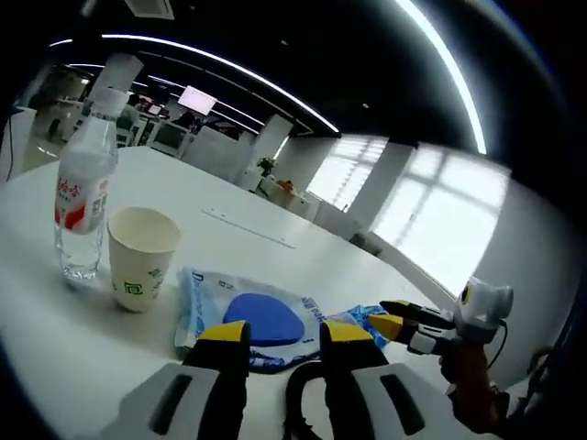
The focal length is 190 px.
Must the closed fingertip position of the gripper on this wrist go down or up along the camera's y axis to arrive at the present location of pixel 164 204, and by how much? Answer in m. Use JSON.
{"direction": "up", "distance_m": 0.106}

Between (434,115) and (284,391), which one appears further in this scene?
(434,115)

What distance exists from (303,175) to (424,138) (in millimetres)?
3112

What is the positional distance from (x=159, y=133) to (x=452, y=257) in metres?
3.572

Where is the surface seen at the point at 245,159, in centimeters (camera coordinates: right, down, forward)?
(-32.5, -51.0, 128.3)

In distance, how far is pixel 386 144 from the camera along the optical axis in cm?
284.9

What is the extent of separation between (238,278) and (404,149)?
10.504 feet

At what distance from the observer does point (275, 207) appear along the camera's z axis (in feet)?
3.232

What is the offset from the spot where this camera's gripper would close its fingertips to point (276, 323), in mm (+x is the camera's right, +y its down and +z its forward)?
(-16, 63, 97)

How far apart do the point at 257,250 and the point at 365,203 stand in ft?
9.181

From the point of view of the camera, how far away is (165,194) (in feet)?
1.291

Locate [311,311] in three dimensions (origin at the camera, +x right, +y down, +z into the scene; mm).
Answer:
(31, 125, 285)

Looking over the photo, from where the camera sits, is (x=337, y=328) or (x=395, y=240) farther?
(x=395, y=240)

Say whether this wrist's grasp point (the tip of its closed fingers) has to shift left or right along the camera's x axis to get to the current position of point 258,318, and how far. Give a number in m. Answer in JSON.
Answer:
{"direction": "left", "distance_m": 0.037}

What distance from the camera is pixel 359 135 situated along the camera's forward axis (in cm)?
361.2

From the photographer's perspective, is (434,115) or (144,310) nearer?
(144,310)

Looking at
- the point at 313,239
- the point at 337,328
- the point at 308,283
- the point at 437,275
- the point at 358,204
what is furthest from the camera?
the point at 358,204

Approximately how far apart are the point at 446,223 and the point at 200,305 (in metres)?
2.365

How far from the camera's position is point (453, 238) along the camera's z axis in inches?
60.26

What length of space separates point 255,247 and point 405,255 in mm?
2154

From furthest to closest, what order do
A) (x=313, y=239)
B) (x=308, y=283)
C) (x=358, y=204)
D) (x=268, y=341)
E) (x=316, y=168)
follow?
(x=316, y=168), (x=358, y=204), (x=313, y=239), (x=308, y=283), (x=268, y=341)

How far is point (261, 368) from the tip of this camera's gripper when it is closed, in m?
0.095

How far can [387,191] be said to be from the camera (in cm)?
257.1

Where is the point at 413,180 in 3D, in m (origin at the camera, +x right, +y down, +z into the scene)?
(1.693, -0.708, 2.246)

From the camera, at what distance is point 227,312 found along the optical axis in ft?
0.646

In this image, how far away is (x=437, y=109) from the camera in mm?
1607

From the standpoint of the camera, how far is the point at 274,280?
0.337 m
